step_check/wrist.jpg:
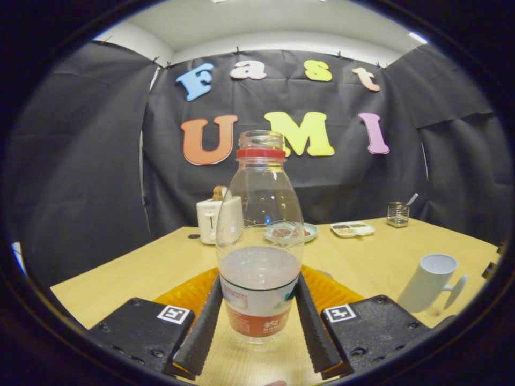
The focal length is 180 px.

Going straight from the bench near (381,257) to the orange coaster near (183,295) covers 493 mm.
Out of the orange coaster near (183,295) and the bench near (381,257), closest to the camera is the orange coaster.
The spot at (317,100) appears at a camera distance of 859 mm.
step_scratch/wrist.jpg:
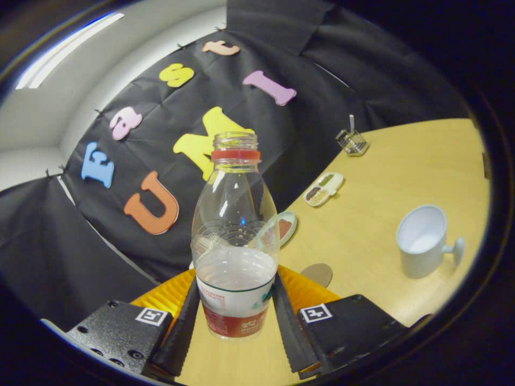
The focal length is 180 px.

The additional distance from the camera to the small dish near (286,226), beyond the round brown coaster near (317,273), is 282 mm.
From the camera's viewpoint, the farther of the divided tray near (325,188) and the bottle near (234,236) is the divided tray.
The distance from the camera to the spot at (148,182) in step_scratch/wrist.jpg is 781 mm.
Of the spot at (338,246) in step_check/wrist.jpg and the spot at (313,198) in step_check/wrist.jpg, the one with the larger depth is the spot at (313,198) in step_check/wrist.jpg.
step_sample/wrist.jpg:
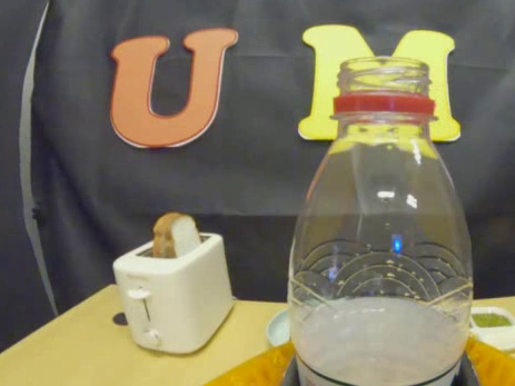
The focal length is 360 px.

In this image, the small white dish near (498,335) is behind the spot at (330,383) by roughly 348 mm.
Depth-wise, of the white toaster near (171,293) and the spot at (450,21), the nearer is the white toaster near (171,293).
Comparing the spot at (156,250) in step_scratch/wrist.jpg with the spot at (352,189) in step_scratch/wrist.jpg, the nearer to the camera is the spot at (352,189) in step_scratch/wrist.jpg.
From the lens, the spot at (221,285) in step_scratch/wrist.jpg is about 90 mm away.
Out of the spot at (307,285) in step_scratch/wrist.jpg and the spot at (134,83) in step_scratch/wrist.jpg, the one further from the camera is the spot at (134,83) in step_scratch/wrist.jpg.
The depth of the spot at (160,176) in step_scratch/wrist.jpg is 786 mm.
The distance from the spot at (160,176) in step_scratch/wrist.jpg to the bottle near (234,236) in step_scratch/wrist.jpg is 846 mm.
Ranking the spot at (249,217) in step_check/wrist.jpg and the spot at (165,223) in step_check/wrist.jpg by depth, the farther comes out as the spot at (165,223) in step_check/wrist.jpg.
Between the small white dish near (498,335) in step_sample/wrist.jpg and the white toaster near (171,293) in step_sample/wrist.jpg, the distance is 507 mm.
